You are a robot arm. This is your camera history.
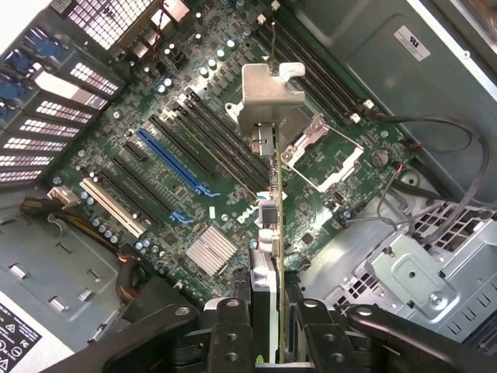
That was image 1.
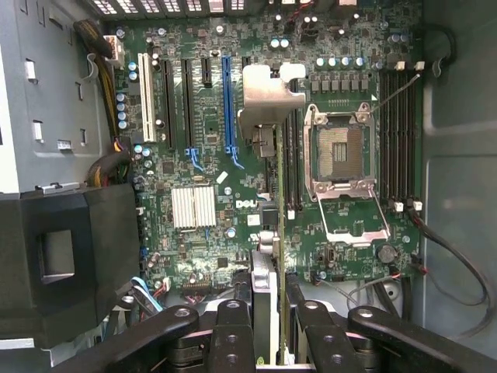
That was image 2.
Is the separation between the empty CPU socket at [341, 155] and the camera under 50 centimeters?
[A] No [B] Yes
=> B
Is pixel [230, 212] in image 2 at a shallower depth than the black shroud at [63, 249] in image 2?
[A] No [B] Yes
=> A
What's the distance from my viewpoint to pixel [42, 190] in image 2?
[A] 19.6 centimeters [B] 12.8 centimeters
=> A
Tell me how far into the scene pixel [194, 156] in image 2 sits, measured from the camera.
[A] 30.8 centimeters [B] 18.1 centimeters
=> A
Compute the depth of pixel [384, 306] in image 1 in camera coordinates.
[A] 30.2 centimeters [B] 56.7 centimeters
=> A
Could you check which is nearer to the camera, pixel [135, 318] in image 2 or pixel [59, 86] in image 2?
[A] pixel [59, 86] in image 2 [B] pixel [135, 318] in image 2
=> A
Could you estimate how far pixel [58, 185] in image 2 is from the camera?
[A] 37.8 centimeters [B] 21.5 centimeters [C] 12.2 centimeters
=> B
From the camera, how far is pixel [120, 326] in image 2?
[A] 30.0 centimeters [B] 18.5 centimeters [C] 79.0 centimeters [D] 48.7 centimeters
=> A
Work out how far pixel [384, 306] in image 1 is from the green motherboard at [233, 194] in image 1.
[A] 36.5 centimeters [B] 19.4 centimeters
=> B
